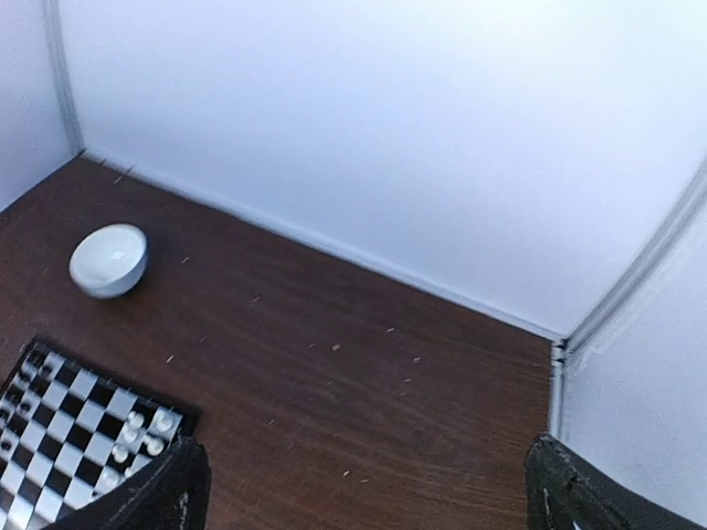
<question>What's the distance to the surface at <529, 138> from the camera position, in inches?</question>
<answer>16.6 inches</answer>
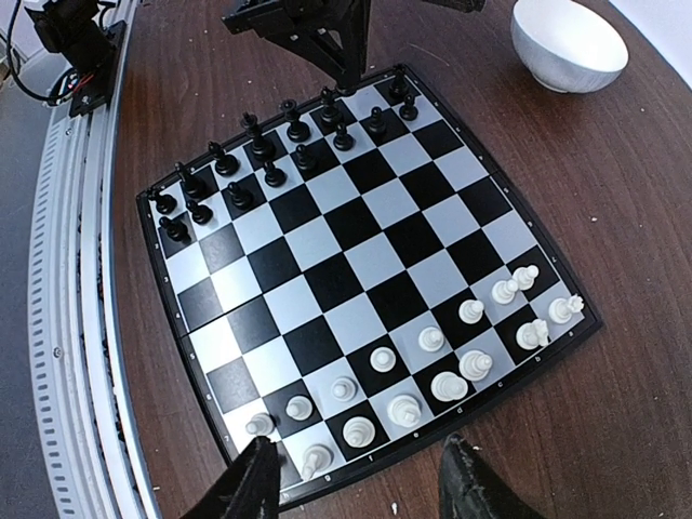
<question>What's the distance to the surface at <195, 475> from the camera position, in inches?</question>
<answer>8.9 inches</answer>
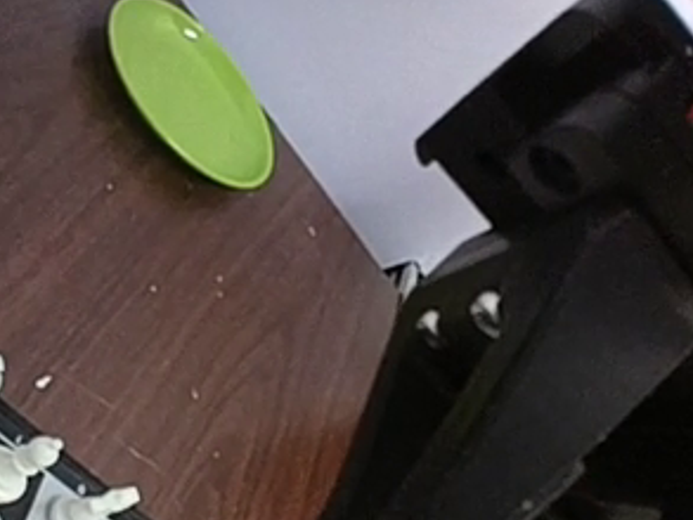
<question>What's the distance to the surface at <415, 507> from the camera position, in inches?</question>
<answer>3.6 inches</answer>
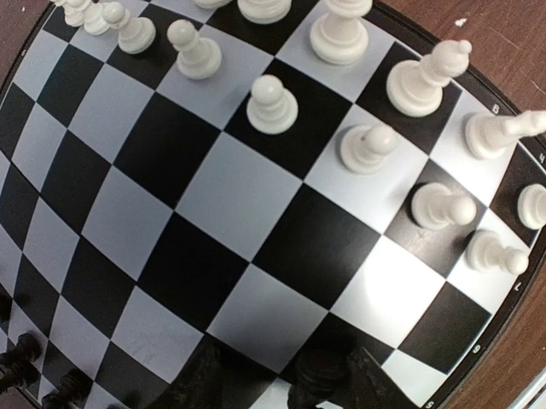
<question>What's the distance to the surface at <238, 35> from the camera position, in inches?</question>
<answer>3.5 inches</answer>
